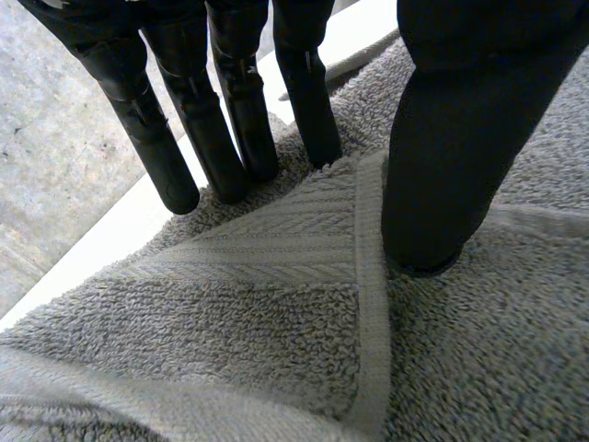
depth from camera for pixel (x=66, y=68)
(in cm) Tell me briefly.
Pixel (x=66, y=68) lies at roughly 55.9cm from the camera.
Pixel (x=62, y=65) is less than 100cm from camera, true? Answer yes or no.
yes
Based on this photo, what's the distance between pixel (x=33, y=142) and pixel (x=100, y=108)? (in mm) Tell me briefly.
The Euclidean distance from pixel (x=33, y=142) to pixel (x=100, y=108) measures 116mm.
